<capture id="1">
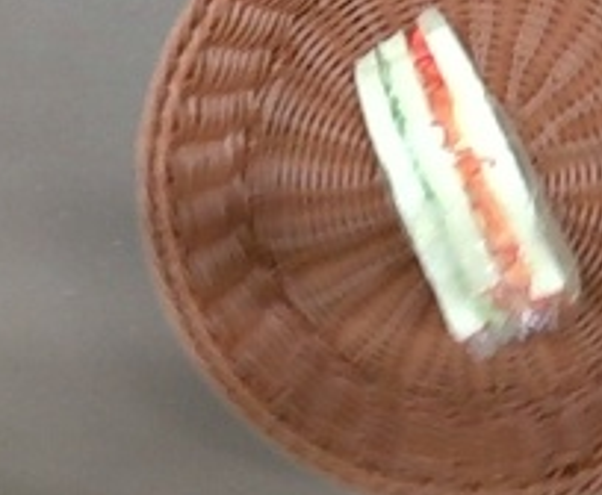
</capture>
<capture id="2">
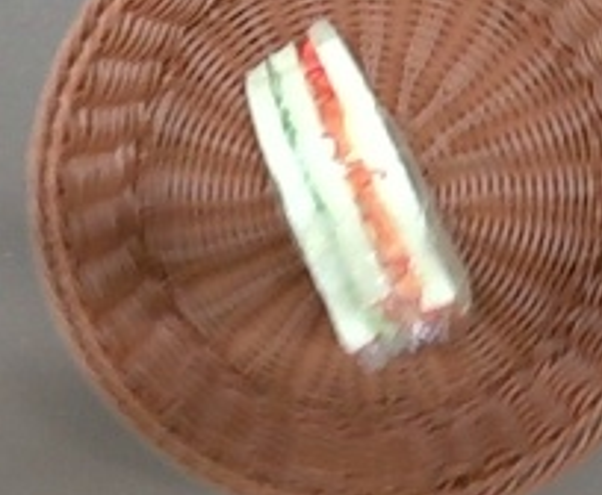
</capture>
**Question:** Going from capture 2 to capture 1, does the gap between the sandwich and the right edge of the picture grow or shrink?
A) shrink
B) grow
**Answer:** A

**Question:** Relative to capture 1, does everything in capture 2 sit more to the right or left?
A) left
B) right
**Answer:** A

